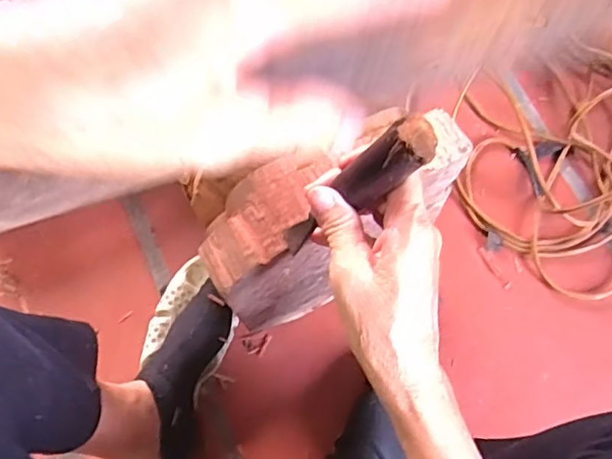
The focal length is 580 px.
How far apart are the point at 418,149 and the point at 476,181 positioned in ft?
1.542

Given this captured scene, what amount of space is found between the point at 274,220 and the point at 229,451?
34.4 cm

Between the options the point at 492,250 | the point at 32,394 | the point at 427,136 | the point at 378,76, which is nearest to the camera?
the point at 378,76

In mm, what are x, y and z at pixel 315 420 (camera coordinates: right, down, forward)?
(10, 212, 649)

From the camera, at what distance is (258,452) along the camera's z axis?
64.3 centimetres

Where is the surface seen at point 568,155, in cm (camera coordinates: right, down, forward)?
(33.4, -9.4, 73.1)

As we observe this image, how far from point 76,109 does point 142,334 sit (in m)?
0.559

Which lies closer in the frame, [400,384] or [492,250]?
[400,384]

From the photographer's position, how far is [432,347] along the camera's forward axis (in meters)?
0.319

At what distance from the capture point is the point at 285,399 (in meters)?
0.656

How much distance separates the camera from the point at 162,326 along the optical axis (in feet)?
2.170

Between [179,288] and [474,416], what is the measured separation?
365 mm

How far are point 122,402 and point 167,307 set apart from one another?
15.4 cm

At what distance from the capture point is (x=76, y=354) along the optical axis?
0.476 metres

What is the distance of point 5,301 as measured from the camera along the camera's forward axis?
697mm

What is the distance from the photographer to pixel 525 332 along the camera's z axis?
67.5 cm

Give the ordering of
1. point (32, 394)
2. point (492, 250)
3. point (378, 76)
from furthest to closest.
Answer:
point (492, 250) > point (32, 394) > point (378, 76)

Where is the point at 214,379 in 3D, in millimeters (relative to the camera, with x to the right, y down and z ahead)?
(-103, 169, 663)

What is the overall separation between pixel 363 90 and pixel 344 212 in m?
0.124

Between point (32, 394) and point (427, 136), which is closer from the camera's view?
point (427, 136)

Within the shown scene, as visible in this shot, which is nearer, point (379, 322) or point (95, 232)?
point (379, 322)

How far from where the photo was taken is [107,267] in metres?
0.715

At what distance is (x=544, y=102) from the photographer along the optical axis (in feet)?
2.457
